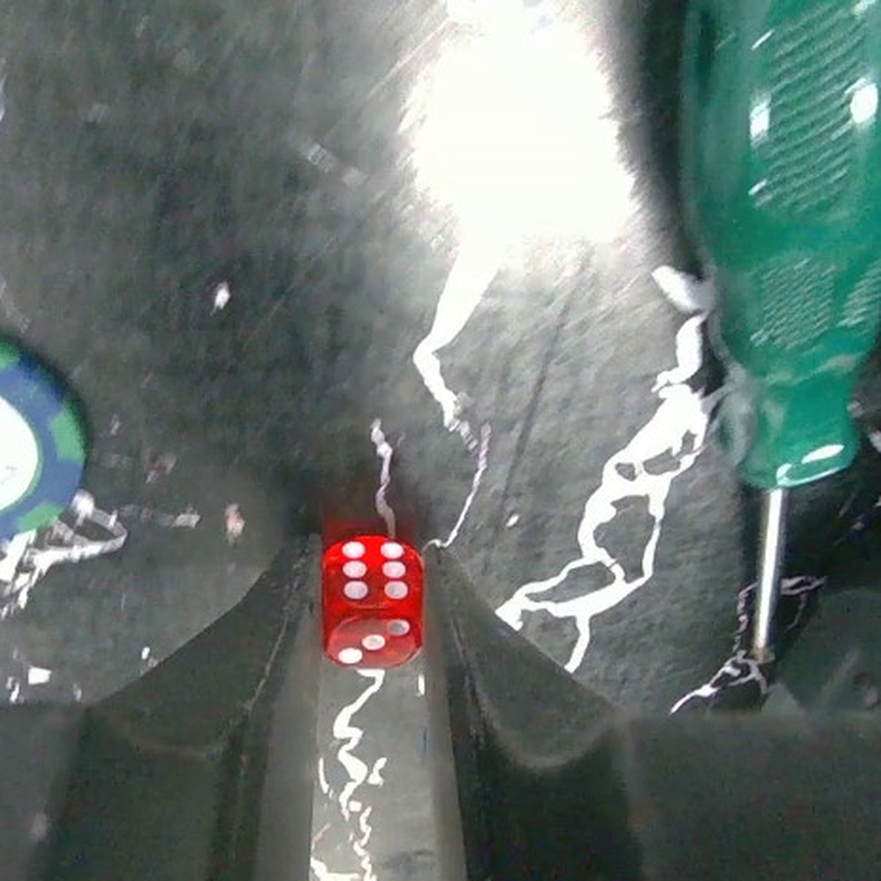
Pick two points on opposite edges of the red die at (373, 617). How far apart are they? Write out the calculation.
Actual span: about 2.3 cm
Endpoints: (373, 537), (373, 667)
Apparent span = 667 - 537 = 130 px
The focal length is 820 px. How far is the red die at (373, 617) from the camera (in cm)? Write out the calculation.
Distance from the camera = focal length * actual span / apparent span = 820 * 2.3 / 130 = 14.5 cm
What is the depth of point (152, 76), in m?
0.096
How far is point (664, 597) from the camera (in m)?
0.174
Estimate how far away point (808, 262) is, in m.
0.097
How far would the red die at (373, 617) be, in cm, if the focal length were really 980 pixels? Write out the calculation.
Distance from the camera = focal length * actual span / apparent span = 980 * 2.3 / 130 = 17.3 cm
